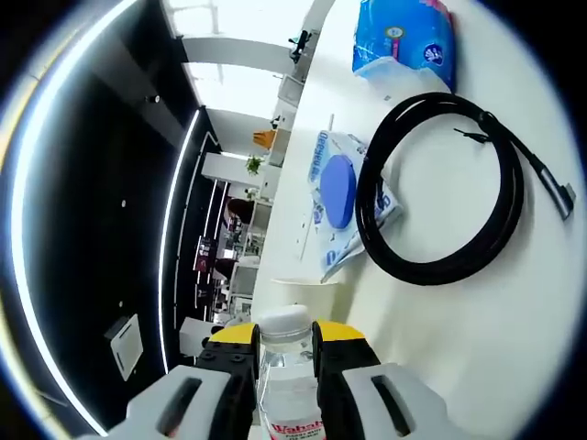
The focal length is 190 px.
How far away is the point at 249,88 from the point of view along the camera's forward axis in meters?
3.055

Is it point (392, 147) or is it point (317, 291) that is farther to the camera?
point (317, 291)

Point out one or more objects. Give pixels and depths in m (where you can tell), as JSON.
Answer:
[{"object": "black cable", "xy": [440, 183]}, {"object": "clear plastic bottle", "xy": [286, 385]}, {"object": "blue tissue pack", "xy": [404, 41]}, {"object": "crinkled wipes pack", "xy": [337, 197], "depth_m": 0.223}]

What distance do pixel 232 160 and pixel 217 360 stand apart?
5689mm

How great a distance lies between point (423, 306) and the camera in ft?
0.316

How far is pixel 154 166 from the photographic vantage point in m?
3.109

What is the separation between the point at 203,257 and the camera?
126.77 inches

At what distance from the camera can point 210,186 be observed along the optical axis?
5.354 metres

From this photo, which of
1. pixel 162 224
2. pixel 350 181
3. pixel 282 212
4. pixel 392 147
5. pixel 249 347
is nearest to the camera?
pixel 249 347

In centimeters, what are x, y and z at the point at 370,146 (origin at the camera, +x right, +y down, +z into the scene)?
(6.7, -7.2, 14.2)

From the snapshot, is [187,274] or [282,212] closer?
[282,212]

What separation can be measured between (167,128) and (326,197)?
438.3cm

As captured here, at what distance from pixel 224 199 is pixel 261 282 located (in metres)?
5.012

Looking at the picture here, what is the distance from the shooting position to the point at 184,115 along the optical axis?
3.411 meters

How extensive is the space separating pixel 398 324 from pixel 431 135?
5.58 inches

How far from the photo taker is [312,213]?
0.349 m

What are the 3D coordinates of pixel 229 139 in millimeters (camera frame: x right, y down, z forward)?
(-1836, -2843, 5303)

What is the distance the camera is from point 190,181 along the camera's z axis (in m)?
4.537
